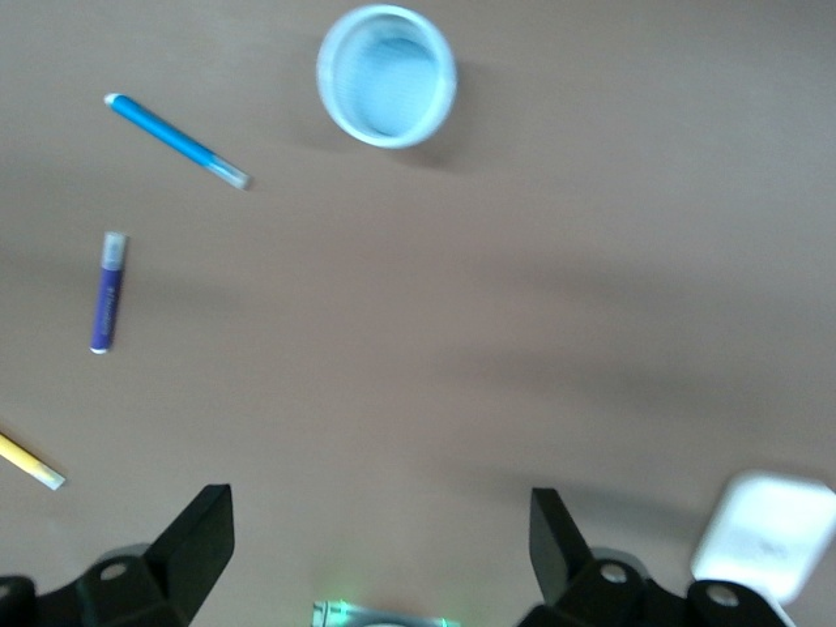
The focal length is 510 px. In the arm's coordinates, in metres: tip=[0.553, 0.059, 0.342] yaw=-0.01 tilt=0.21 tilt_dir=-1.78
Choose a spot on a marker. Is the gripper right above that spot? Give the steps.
Marker: at (178, 143)
Where the gripper would land: (420, 265)
Gap right in the picture: about -0.213 m
Gap up in the picture: about 0.116 m
Picture right, in the arm's axes = (cos(yaw), sin(yaw)) = (cos(-0.01), sin(-0.01)) = (1.000, -0.010)
Picture up, in the arm's axes = (-sin(yaw), cos(yaw)) = (0.010, 1.000)
Move = gap right * picture right + gap up * picture up = -0.213 * (1.000, -0.010) + 0.116 * (0.010, 1.000) = (-0.212, 0.118) m
New position = tip + move = (0.553, 0.059) + (-0.212, 0.118) = (0.341, 0.177) m
Distance to move = sqrt((-0.212)^2 + 0.118^2) = 0.243 m
Lined up (within 0.02 m)? 0.243 >= 0.02, so no
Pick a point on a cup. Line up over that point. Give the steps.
Cup: at (387, 75)
Where the gripper would land: (420, 265)
Gap right in the picture: about -0.026 m
Gap up in the picture: about 0.166 m
Picture right, in the arm's axes = (cos(yaw), sin(yaw)) = (cos(-0.01), sin(-0.01)) = (1.000, -0.010)
Picture up, in the arm's axes = (-sin(yaw), cos(yaw)) = (0.010, 1.000)
Move = gap right * picture right + gap up * picture up = -0.026 * (1.000, -0.010) + 0.166 * (0.010, 1.000) = (-0.024, 0.166) m
New position = tip + move = (0.553, 0.059) + (-0.024, 0.166) = (0.529, 0.225) m
Distance to move = sqrt((-0.024)^2 + 0.166^2) = 0.168 m
Lined up before moving (within 0.02 m)? 0.168 >= 0.02, so no
